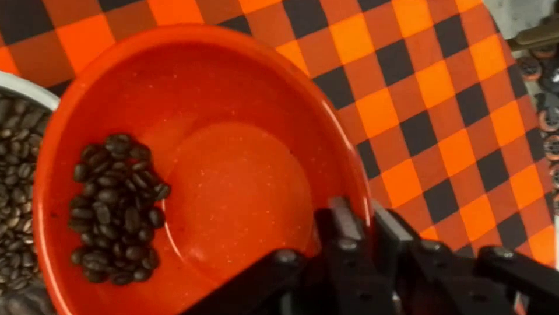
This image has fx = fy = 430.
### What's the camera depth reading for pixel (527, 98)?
517 mm

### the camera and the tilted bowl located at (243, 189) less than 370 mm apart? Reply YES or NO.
YES

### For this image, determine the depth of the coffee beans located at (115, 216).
202 mm

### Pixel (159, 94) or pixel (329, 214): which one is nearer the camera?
pixel (329, 214)

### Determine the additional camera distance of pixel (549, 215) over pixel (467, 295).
432 mm

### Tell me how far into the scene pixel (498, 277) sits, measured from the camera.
114 mm

